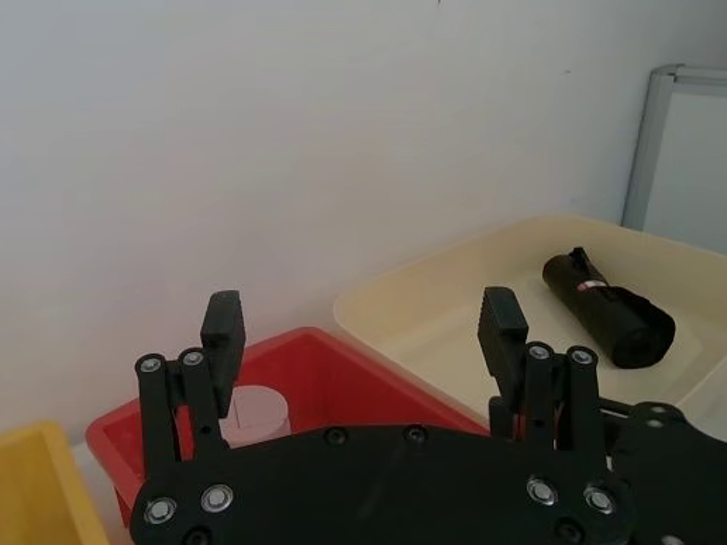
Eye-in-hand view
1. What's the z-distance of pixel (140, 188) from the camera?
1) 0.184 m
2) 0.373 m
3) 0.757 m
2
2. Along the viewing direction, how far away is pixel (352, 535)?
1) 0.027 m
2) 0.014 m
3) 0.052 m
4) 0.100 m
4
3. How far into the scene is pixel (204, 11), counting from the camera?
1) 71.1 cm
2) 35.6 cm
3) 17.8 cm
2
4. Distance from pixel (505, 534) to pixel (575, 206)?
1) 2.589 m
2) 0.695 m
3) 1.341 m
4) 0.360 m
2
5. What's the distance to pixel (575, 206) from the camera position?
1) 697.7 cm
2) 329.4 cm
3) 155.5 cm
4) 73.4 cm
4
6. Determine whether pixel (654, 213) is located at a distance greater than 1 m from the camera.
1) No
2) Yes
1
